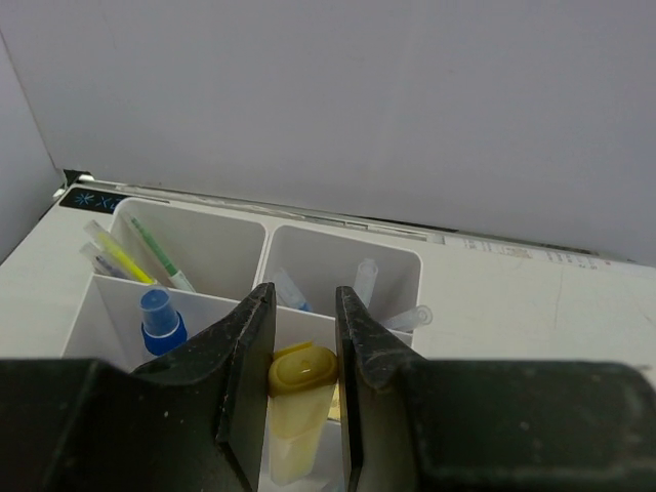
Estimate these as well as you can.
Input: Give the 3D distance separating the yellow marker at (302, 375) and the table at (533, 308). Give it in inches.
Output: 14.6
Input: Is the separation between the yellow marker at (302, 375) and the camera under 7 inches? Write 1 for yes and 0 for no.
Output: 1
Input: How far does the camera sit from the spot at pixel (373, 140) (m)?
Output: 0.438
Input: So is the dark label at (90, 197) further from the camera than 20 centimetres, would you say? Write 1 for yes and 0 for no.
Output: 1
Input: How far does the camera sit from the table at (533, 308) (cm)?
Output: 41.6
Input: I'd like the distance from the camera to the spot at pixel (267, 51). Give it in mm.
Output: 376
